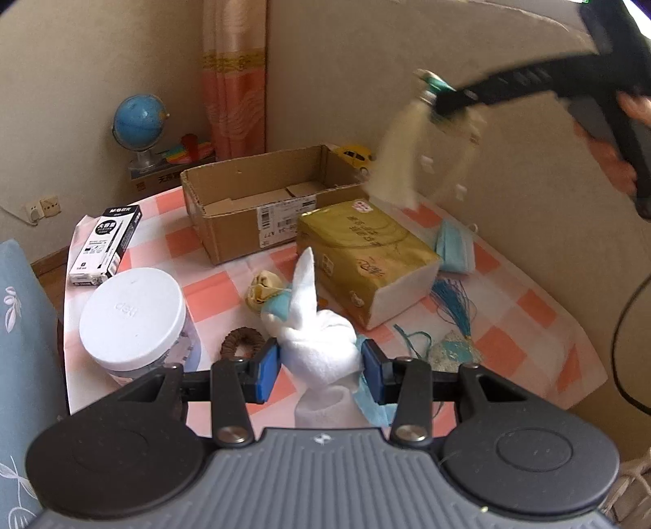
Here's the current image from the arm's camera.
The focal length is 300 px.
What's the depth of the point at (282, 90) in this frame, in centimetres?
75.8 centimetres
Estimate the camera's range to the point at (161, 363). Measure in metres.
0.201 metres
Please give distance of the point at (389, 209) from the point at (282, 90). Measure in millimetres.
567 millimetres
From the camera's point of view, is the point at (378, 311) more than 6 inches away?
yes
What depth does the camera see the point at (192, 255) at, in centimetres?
35.9 centimetres
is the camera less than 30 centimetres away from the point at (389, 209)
no
